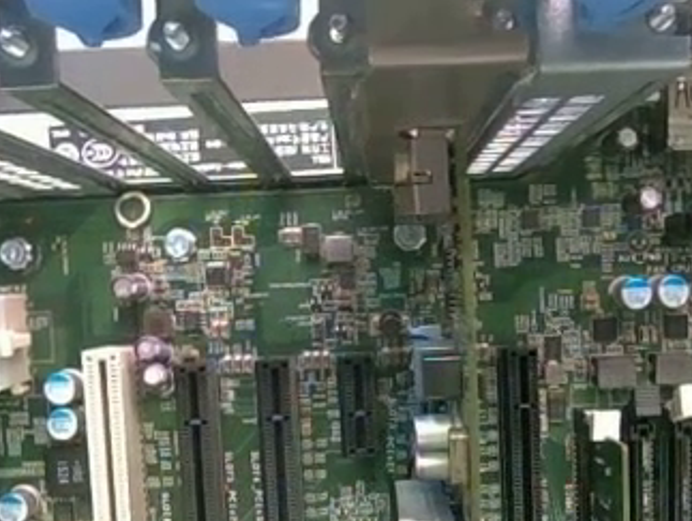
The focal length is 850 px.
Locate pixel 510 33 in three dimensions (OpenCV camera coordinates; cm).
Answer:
(2.1, -2.9, 10.9)

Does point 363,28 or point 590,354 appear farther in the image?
point 590,354

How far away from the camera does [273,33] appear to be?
0.345 feet

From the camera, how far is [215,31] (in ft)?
0.36

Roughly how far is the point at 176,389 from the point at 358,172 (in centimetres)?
7.1

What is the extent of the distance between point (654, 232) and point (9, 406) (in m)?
0.17

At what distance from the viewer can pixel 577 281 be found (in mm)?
215

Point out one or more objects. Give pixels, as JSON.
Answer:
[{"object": "metal bracket", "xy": [423, 166]}]

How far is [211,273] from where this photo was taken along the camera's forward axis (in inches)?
8.59

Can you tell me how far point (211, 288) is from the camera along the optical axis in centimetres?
21.9

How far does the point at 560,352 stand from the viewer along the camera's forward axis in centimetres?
21.4

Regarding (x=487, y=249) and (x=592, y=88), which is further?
(x=487, y=249)

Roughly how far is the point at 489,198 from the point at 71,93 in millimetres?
123

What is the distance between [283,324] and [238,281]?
0.02 m

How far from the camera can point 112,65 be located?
0.12 metres

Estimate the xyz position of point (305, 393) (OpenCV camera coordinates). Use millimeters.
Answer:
(-10, 34, 217)

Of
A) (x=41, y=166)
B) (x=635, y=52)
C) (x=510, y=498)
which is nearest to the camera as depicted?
(x=635, y=52)

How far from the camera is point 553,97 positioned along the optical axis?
0.12m
